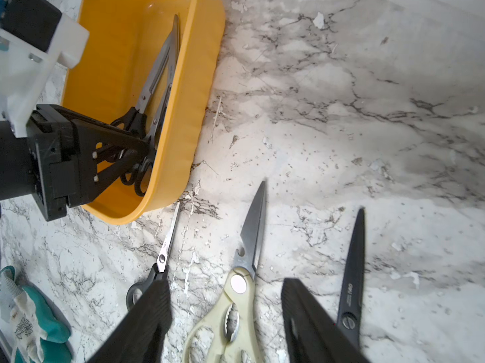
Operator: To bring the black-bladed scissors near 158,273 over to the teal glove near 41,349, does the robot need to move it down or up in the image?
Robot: down
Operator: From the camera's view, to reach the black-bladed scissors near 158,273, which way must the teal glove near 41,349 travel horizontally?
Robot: right
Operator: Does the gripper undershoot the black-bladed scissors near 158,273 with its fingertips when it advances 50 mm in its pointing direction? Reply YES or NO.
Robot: YES
